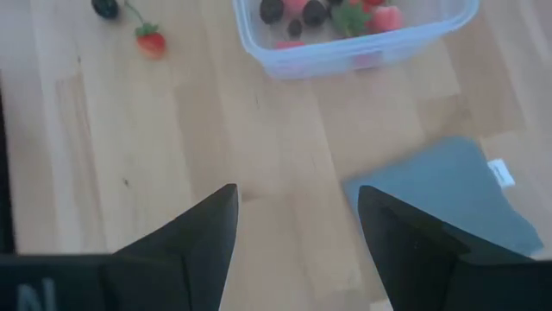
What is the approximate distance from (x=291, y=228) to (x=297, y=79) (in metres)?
0.14

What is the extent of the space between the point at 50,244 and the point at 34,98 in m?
0.15

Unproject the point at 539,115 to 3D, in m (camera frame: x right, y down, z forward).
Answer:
(0.249, -0.038, 0.261)

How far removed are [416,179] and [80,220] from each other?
321mm

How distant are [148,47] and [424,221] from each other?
11.81 inches

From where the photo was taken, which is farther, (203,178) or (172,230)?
(203,178)

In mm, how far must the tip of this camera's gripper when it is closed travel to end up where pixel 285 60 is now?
128

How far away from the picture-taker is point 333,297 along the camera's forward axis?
0.25 m

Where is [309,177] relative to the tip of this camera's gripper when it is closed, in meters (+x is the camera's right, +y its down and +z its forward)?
(0.021, 0.002, 0.157)

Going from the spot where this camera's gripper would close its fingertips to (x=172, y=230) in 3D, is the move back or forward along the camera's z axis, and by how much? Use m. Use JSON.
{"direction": "back", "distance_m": 0.041}

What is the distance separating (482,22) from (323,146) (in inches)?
8.04

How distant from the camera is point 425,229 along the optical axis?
0.223ft

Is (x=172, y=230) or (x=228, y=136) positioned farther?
(x=228, y=136)

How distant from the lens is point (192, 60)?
0.950 feet

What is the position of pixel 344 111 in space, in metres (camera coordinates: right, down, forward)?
(0.067, -0.044, 0.273)

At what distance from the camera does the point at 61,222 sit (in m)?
0.28

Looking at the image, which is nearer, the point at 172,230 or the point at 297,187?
the point at 172,230

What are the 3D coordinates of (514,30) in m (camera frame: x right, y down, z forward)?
(0.236, -0.124, 0.274)

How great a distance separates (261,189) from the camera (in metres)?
0.27

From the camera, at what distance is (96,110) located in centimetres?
28.9

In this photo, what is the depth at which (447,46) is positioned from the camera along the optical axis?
10.85 inches

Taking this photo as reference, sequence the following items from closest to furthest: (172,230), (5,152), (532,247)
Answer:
(172,230) < (532,247) < (5,152)

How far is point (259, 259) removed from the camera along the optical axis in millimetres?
258

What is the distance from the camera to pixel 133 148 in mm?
281

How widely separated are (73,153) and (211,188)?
0.15 metres

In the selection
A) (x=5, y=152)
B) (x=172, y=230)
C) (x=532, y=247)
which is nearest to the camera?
(x=172, y=230)

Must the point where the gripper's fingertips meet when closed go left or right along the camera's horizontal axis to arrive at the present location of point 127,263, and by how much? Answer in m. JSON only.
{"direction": "left", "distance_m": 0.033}
